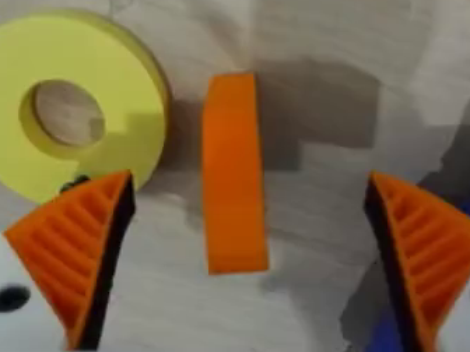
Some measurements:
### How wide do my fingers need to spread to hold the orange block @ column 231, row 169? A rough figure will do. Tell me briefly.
Looks like 20 mm.

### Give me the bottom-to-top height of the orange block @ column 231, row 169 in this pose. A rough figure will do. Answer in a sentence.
I'd say 89 mm.

